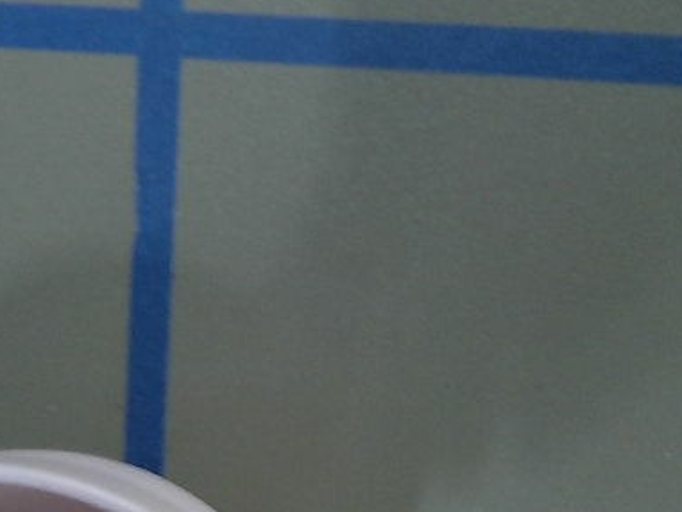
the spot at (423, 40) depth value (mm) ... 194
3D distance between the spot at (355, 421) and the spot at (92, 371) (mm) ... 66
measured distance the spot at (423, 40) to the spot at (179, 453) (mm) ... 114
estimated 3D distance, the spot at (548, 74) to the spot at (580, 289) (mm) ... 49
